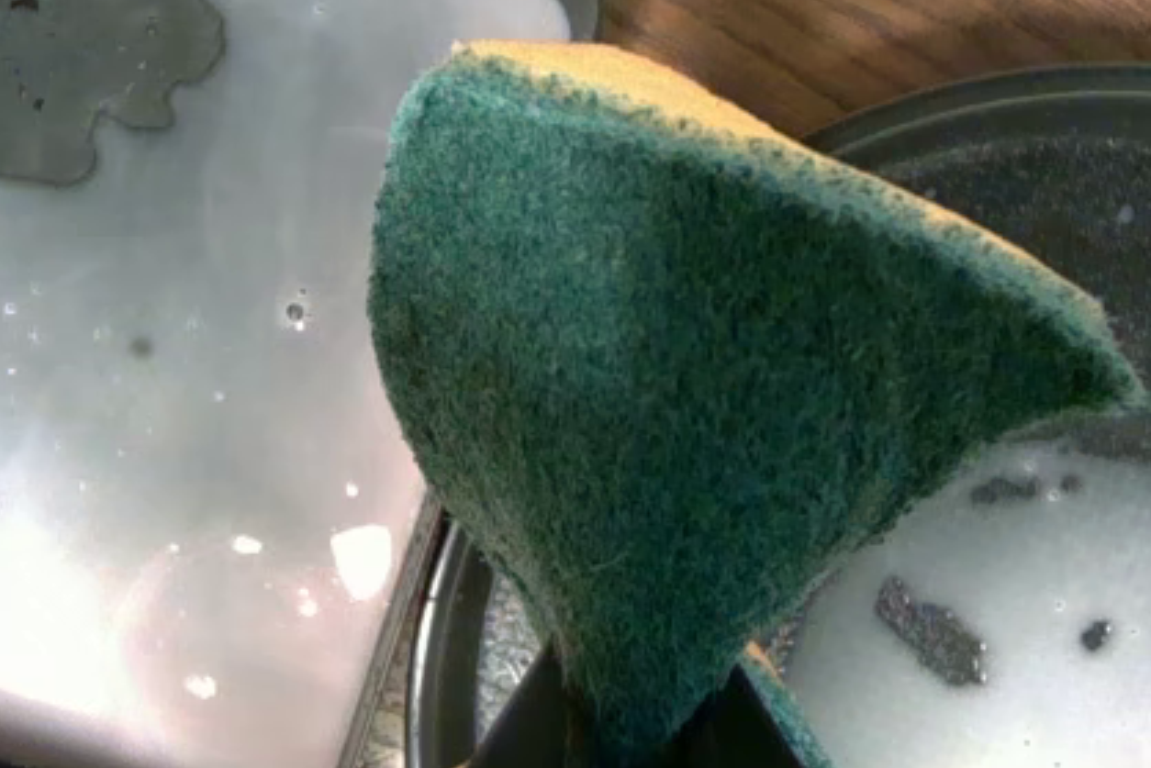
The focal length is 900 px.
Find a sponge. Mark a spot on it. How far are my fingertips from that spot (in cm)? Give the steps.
Where the fingertips would meet: at (623, 674), depth ≈ 9.5 cm
Sponge: at (711, 342), depth ≈ 6.9 cm
Forward = object depth - fingertip depth = 6.9 - 9.5 = -2.6 cm
Right of the fingertips ≈ 0.7 cm
Down from the fingertips ≈ -3.5 cm
Total distance = sqrt(forward^2 + right^2 + down^2) = sqrt((-2.6)^2 + 0.7^2 + (-3.5)^2) = 4.4 cm
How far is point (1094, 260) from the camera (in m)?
0.243
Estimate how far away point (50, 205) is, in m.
0.233
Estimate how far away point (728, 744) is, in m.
0.068
